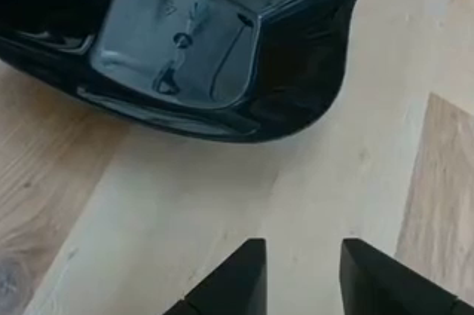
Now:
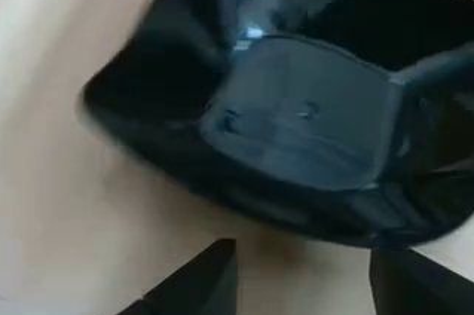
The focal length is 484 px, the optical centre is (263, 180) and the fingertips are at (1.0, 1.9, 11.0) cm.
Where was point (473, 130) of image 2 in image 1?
[320, 58]
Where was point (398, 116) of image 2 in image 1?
[258, 47]
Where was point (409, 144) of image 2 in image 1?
[267, 71]
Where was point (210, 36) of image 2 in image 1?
out of view
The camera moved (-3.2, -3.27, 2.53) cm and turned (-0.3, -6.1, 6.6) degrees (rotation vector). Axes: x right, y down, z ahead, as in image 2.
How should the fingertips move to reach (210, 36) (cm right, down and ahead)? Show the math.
Match in image 1: out of view, so can't triangulate
Estimated depth ≈ 12.4 cm
Right of the camera = (x − centre x) × depth ÷ focal length = (210 − 263) × 12.4 ÷ 484 = -1.4 cm
Down from the camera = (y − centre y) × depth ÷ focal length = (36 − 180) × 12.4 ÷ 484 = -3.7 cm
Offset = (right, down, depth) − fingertips = (-1.4, -3.7, 12.4) − (1.0, 1.9, 11.0) = (-2.4, -5.6, 1.4) cm
Between the fingers? no
